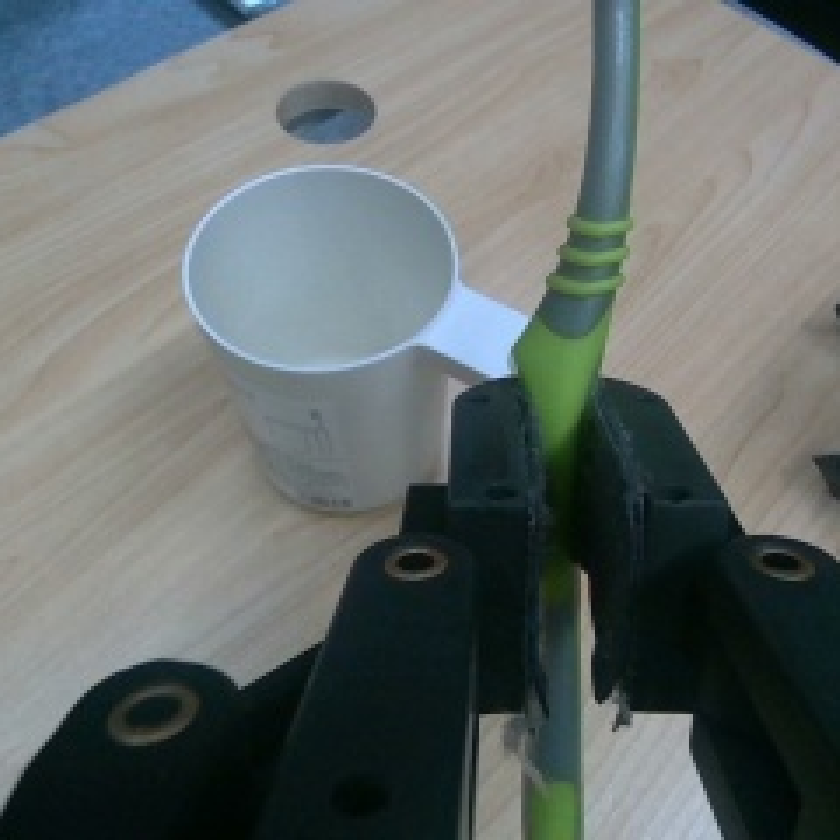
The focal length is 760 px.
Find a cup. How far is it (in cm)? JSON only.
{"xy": [341, 316], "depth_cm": 27.4}
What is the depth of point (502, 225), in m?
0.356
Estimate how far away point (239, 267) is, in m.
0.232
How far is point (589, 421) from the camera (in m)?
0.102
